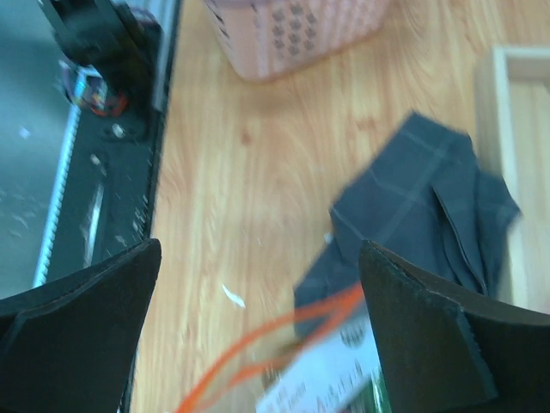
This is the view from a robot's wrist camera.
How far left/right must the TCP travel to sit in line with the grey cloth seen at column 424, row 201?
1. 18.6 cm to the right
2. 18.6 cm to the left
1. 18.6 cm to the right
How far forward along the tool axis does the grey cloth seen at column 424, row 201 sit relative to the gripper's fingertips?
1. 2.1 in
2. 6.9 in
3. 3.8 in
2. 6.9 in
